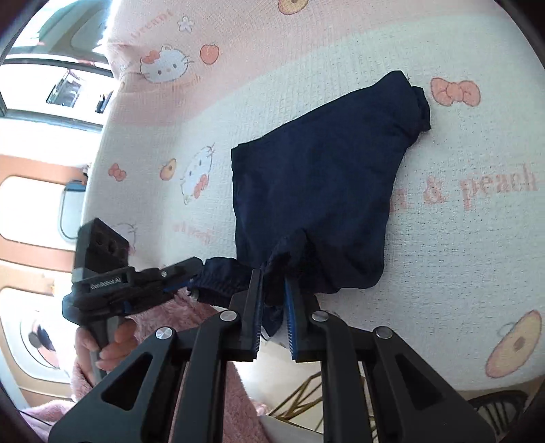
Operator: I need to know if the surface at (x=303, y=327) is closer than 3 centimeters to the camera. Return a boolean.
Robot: False
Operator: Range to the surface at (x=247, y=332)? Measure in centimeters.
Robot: 6.4
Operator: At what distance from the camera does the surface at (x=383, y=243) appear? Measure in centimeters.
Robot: 13.3
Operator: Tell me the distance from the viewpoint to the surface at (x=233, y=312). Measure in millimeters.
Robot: 71
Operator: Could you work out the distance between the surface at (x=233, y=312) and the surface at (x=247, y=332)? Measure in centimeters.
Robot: 1.0
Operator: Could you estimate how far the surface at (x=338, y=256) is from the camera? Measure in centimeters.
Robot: 14.1
